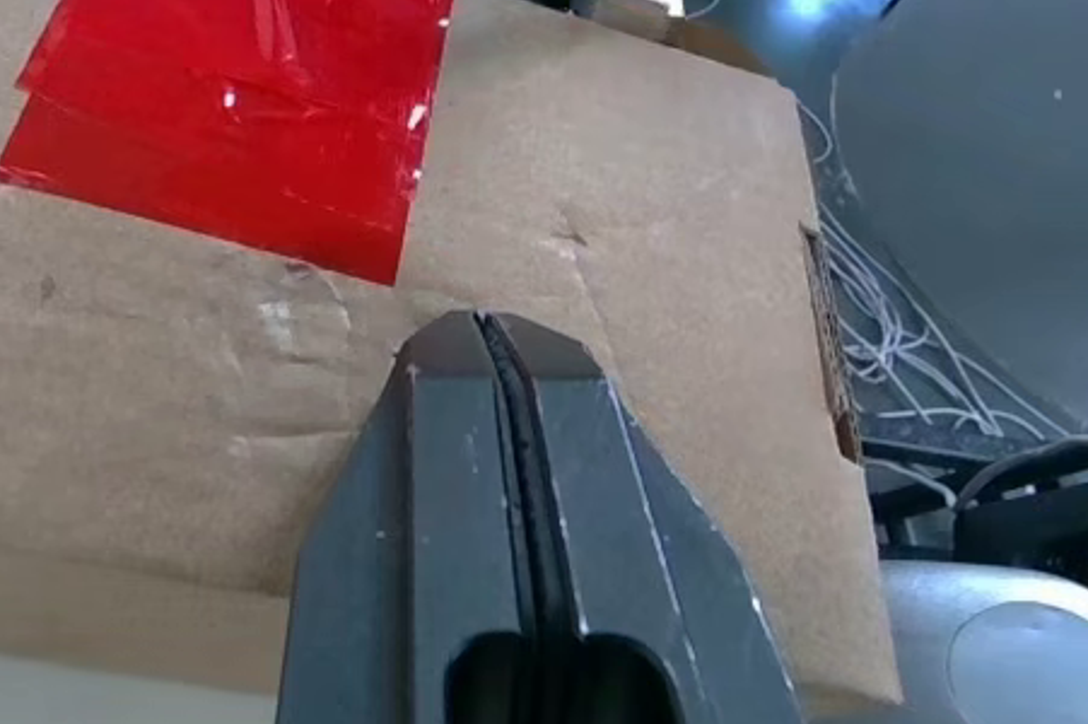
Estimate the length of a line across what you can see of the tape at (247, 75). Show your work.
Actual span ≈ 4.8 cm
Edges: (49, 21), (428, 125)
Span in the image = sqrt((428 - 49)^2 + (125 - 21)^2) = 393 px
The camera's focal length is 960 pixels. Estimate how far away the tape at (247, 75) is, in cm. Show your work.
Depth = focal length * actual span / span in the image = 960 * 4.8 / 393 = 11.7 cm
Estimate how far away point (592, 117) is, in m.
0.136
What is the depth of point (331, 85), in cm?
12.1
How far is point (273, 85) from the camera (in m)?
0.117
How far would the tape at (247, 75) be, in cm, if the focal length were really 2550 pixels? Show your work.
Depth = focal length * actual span / span in the image = 2550 * 4.8 / 393 = 31.1 cm
